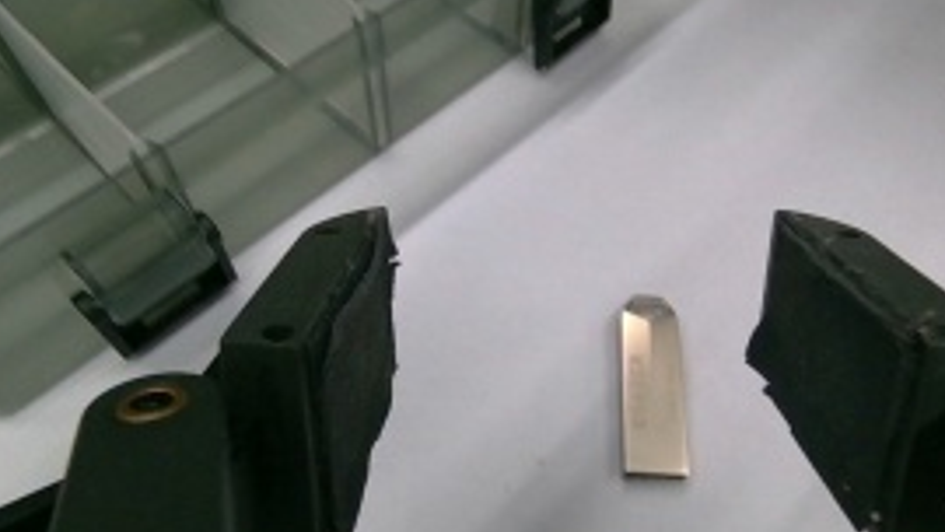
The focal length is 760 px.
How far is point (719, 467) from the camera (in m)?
0.150
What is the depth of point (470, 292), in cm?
16.7
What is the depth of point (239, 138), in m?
0.140
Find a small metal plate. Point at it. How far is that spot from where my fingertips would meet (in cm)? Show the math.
Where the fingertips would meet: at (599, 283), depth ≈ 11.2 cm
Small metal plate: at (652, 379), depth ≈ 15.4 cm
Forward = object depth − fingertip depth = 15.4 − 11.2 = 4.2 cm
Right of the fingertips ≈ 1.5 cm
Down from the fingertips ≈ 2.0 cm
Total distance = √(forward² + right² + down²) = √(4.2² + 1.5² + 2.0²) = 4.9 cm
